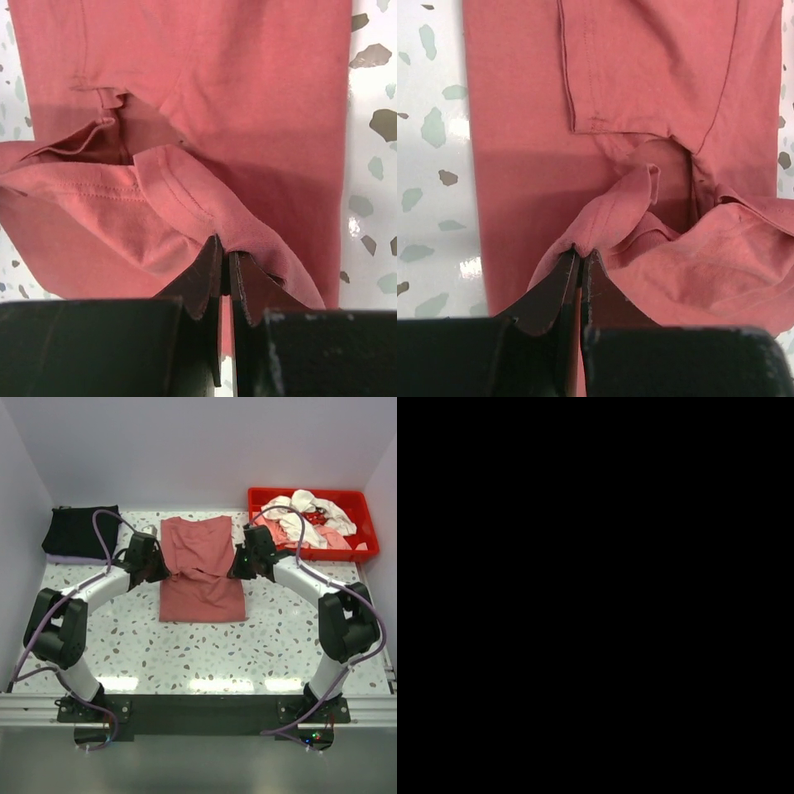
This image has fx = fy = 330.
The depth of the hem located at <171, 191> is 17 cm.
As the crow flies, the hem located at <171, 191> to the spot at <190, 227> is 2 cm.
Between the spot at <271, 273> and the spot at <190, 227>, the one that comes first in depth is the spot at <271, 273>.
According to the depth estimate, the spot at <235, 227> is 13 cm from the camera.
